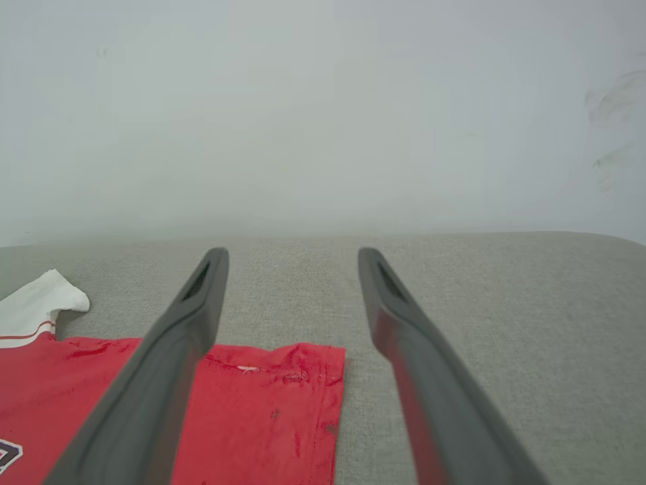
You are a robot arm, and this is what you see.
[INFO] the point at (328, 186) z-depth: 0.570 m.
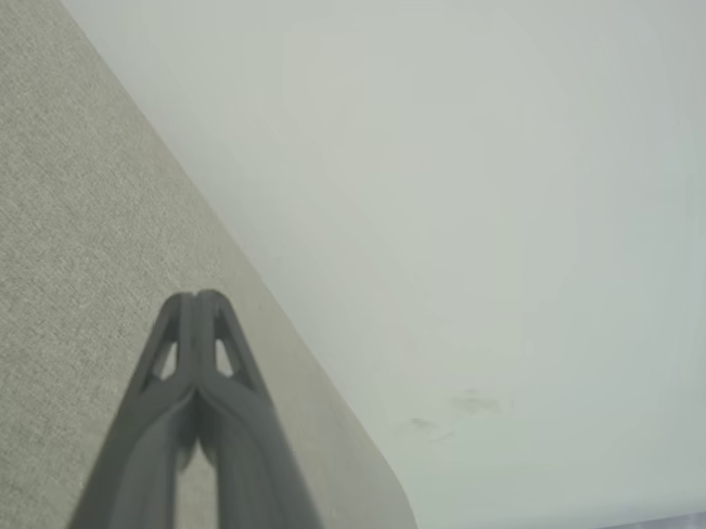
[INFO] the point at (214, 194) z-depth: 0.635 m.
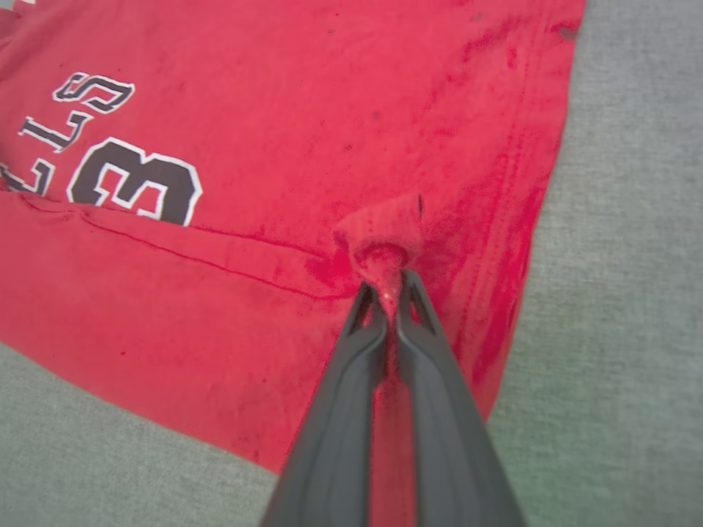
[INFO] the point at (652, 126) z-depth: 0.120 m.
